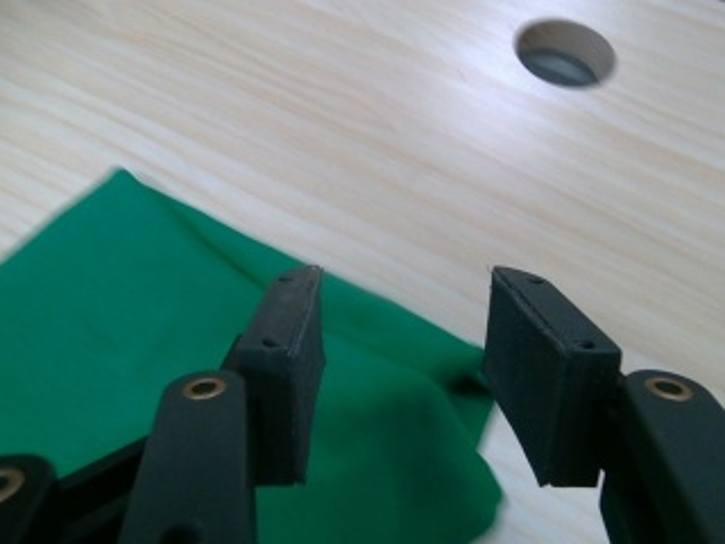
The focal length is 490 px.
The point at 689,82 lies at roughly 237 mm from the camera.
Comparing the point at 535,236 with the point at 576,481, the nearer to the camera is the point at 576,481.
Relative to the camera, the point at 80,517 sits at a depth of 59 mm.
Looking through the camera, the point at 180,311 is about 170 mm away.
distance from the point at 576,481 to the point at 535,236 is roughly 131 mm
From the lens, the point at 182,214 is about 188 mm away.
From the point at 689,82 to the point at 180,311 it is 254 mm.
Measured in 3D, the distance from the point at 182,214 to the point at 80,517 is 143 mm.
